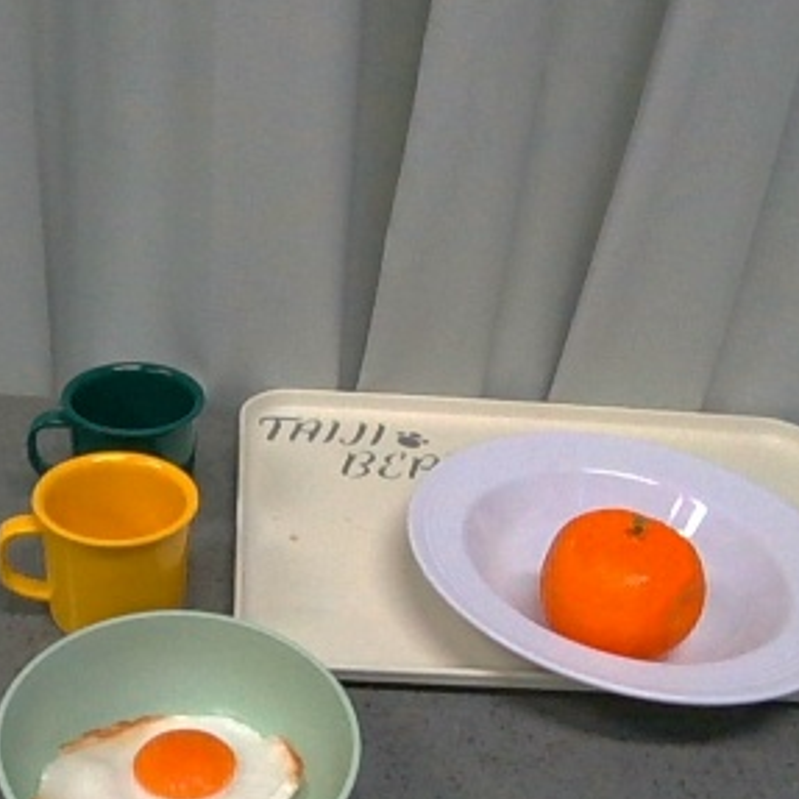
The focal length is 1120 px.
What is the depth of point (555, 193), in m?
0.66
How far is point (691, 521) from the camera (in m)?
0.63
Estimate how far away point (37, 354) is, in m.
0.72
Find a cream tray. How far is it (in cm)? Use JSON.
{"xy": [329, 574], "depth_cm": 58.9}
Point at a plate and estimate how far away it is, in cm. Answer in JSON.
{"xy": [483, 519], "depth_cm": 61.3}
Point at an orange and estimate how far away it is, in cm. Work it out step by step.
Location: (625, 588)
Edge pixels: (545, 556), (704, 609)
Apparent size = √((704 − 545)² + (609 − 556)²) = 168 px
Physical size ≈ 7.6 cm
Depth = focal length × physical size ÷ apparent size = 1120 × 7.6 ÷ 168 = 50.7 cm
